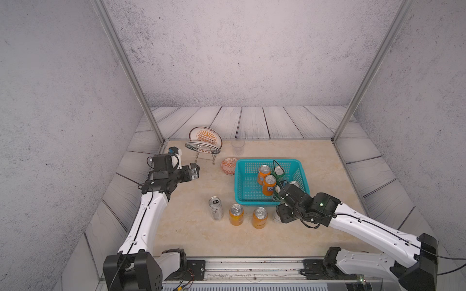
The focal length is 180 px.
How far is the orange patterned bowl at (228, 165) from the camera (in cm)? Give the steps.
Real span ≈ 10.3 cm
Edge pixels: (226, 174), (229, 156)
Span in pixels = √((229 - 226)² + (174 - 156)²) = 18 px
Depth = focal length × real span / span in pixels = 180 × 10.3 / 18 = 103.0 cm
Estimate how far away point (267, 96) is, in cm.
102.8
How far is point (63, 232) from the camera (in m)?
0.57
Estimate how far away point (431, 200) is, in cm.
64.9
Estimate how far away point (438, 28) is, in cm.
61.7
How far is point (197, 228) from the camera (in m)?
0.86
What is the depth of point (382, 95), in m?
0.86
